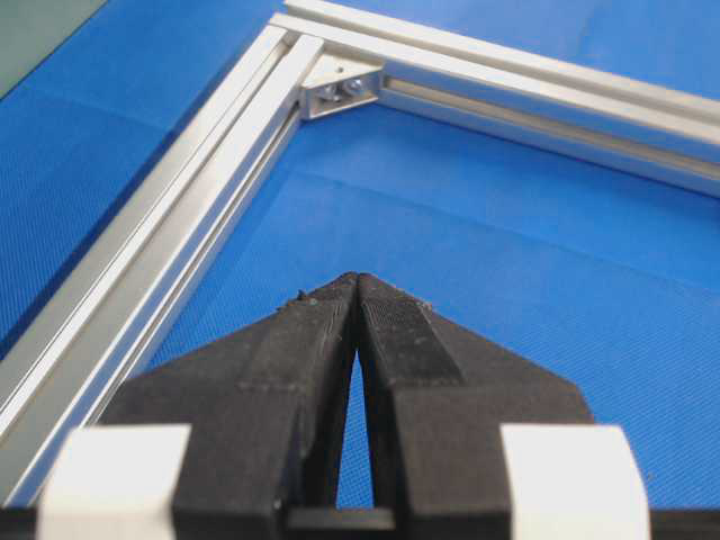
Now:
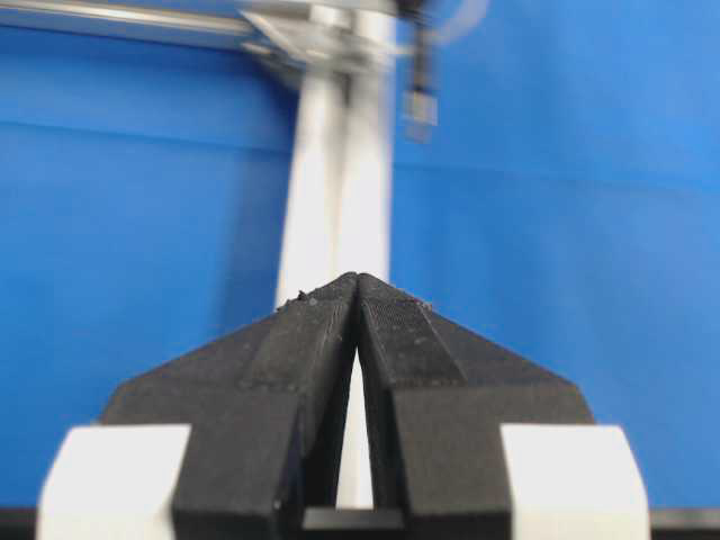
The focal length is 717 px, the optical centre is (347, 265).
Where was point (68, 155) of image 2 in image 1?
[611, 289]
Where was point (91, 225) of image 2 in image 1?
[642, 366]
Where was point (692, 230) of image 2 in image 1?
out of view
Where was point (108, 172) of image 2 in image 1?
[651, 314]
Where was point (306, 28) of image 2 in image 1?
out of view
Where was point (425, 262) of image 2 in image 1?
out of view
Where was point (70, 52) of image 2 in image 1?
[599, 184]
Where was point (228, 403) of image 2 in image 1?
on the gripper
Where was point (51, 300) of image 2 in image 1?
hidden
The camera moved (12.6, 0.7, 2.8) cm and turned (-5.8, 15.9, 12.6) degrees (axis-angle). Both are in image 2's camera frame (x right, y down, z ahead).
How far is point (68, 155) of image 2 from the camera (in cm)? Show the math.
Same point in image 1: (611, 289)
Lens distortion: small
With the camera's turn undone = (611, 289) rotated by (5.8, -15.9, -12.6) degrees = (394, 183)
Shift in x = 394 - 68 = 326 px
Pixels from centre = 394 - 347 = 47 px
Depth = (focal length * move right - pixels from centre * move ahead) / shift = (717 * 12.6 - 47 * 2.8) / 326 = (9034.2 - 131.6) / 326 = 8902.6 / 326 = 27.3 cm
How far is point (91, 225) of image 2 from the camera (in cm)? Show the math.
Same point in image 1: (642, 366)
Lens distortion: small
With the camera's turn undone = (642, 366) rotated by (5.8, -15.9, -12.6) degrees = (434, 248)
Shift in x = 434 - 91 = 343 px
Pixels from centre = 434 - 347 = 87 px
Depth = (focal length * move right - pixels from centre * move ahead) / shift = (717 * 12.6 - 87 * 2.8) / 343 = (9034.2 - 243.6) / 343 = 8790.6 / 343 = 25.6 cm
